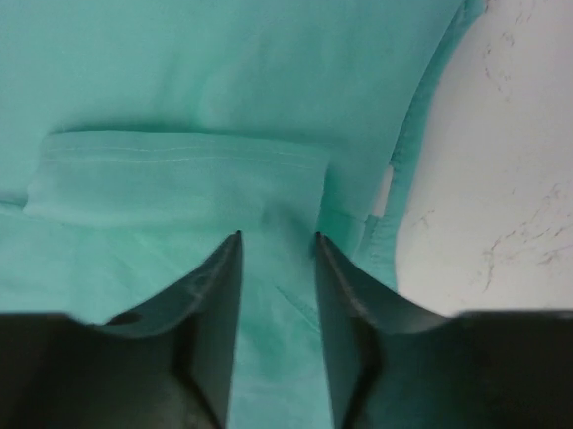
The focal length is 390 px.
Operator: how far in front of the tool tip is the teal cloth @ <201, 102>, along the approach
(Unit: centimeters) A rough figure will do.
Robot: 8
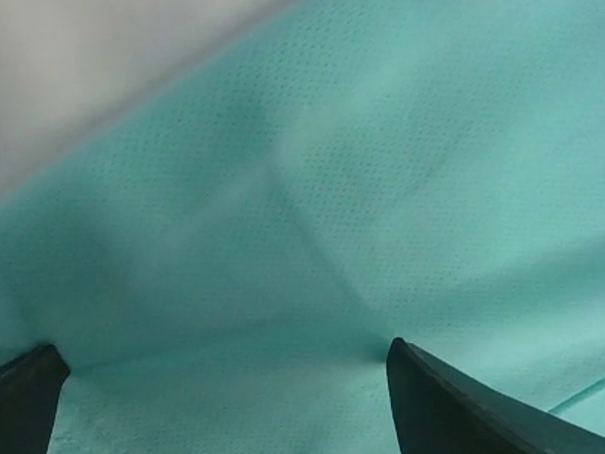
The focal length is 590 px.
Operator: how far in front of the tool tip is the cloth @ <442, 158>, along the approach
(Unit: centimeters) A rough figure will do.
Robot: 3
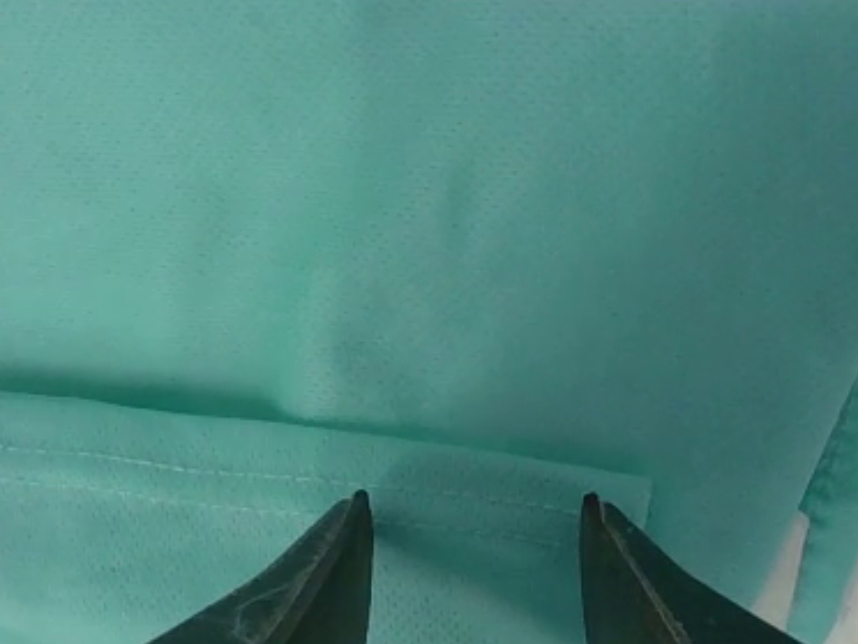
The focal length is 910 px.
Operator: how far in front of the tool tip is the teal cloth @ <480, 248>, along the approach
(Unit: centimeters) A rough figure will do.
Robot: 4
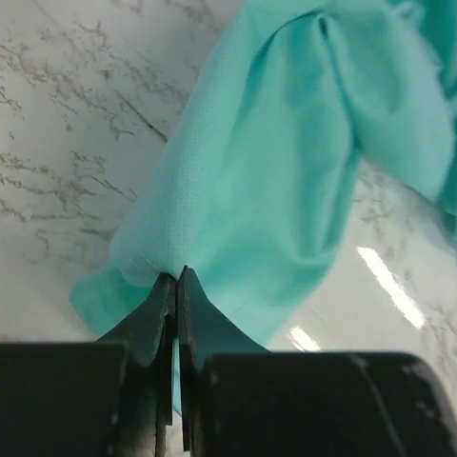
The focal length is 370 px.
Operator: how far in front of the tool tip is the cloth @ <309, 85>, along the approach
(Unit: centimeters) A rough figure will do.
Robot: 14
